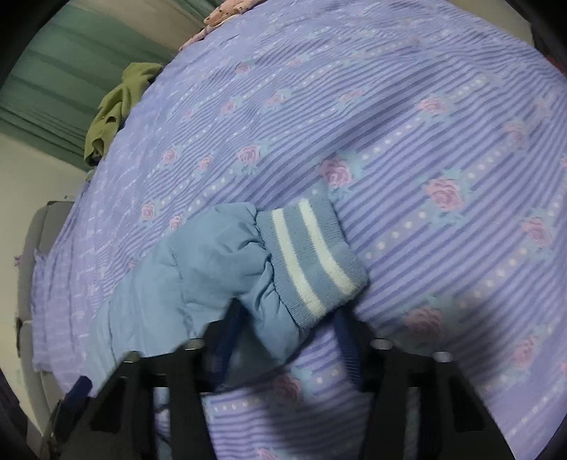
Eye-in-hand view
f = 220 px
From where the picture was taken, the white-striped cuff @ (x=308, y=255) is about 4 inches away.
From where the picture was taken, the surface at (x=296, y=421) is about 4 inches away.
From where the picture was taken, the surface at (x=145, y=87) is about 22 inches away.
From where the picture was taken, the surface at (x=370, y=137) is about 4 inches away.
